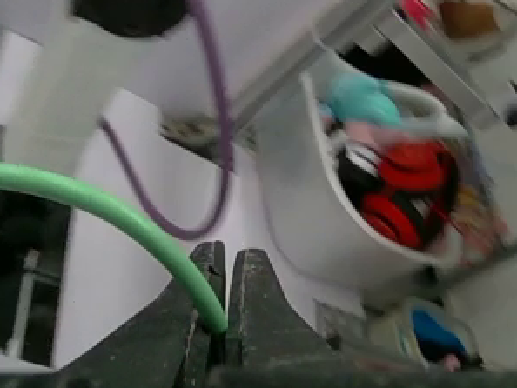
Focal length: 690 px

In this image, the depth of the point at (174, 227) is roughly 84cm.
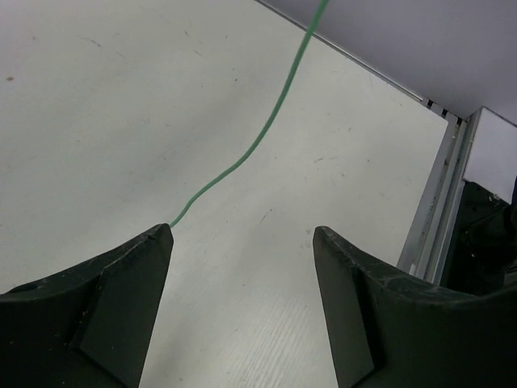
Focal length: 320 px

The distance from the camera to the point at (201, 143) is 38cm.
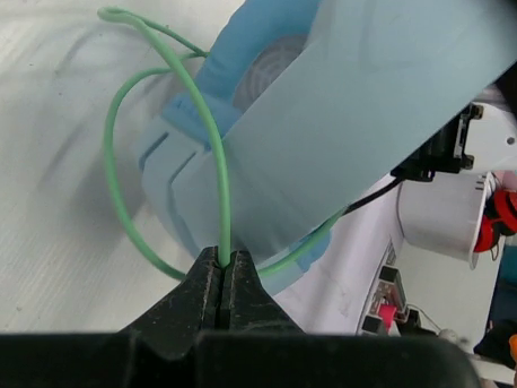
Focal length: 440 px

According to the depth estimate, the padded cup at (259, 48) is 25cm from the camera.
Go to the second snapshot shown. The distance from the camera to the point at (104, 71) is 39cm.
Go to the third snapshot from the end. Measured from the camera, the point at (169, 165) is 89cm away.
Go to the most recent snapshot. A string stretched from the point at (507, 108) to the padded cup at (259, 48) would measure 15cm.
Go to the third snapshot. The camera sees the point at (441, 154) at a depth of 42cm.
